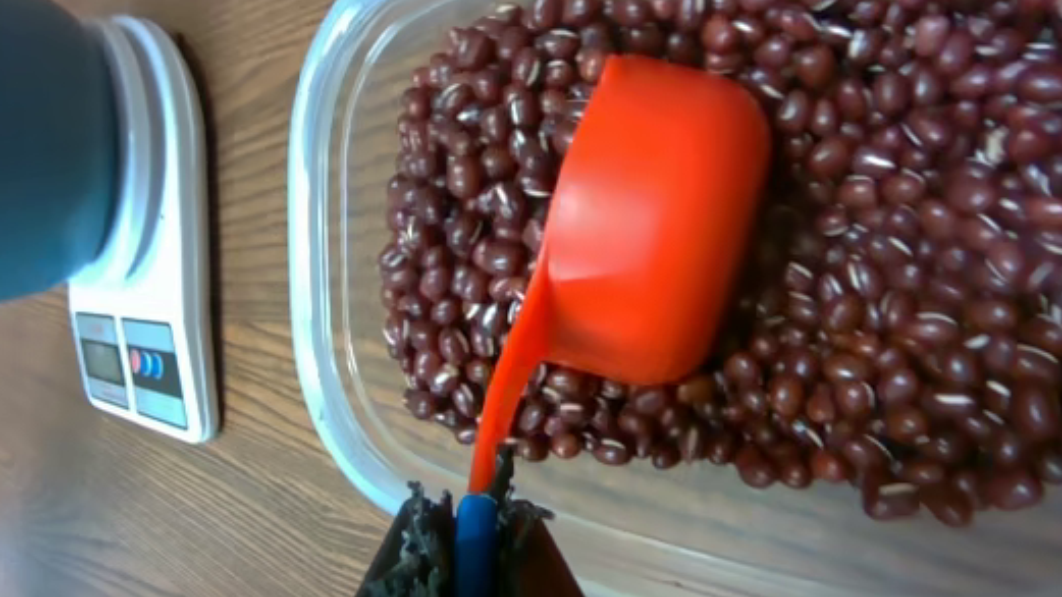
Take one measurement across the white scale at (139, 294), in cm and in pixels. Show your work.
True size ≈ 21.5 cm
Edges: (127, 16), (147, 427)
Apparent size = √((147 − 127)² + (427 − 16)²) = 411 px
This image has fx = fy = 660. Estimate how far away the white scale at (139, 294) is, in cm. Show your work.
Distance = focal length × true size / apparent size = 660 × 21.5 / 411 = 34.5 cm
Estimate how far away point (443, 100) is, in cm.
13.1
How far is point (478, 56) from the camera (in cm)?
12.7
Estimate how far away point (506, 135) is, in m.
0.12
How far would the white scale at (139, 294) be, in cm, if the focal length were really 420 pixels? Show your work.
Distance = focal length × true size / apparent size = 420 × 21.5 / 411 = 22.0 cm
